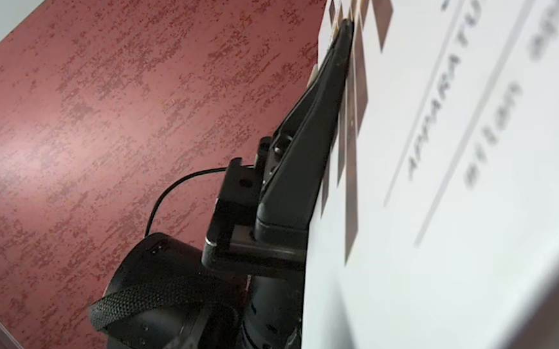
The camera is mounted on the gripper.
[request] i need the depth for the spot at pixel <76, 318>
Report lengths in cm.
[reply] 76.8
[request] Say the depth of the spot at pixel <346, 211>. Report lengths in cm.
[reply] 13.5
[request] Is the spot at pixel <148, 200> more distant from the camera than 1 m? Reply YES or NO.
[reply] NO
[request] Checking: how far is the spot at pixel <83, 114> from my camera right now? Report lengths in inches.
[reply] 28.1
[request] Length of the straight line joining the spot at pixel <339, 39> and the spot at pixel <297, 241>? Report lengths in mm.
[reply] 83
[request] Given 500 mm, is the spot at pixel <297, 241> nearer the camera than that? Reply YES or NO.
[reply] YES
